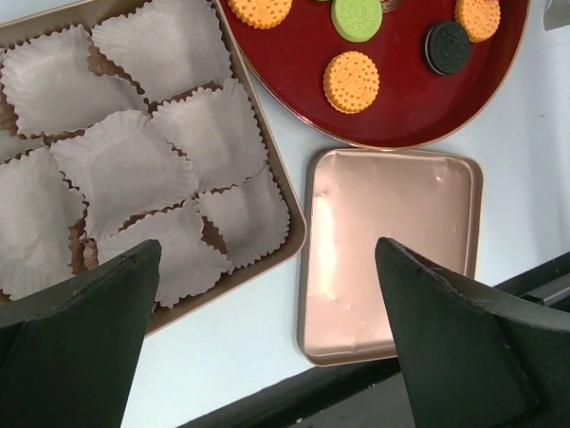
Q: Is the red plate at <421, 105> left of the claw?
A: no
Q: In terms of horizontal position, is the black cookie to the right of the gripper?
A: yes
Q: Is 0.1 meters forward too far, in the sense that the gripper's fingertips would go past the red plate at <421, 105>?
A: no
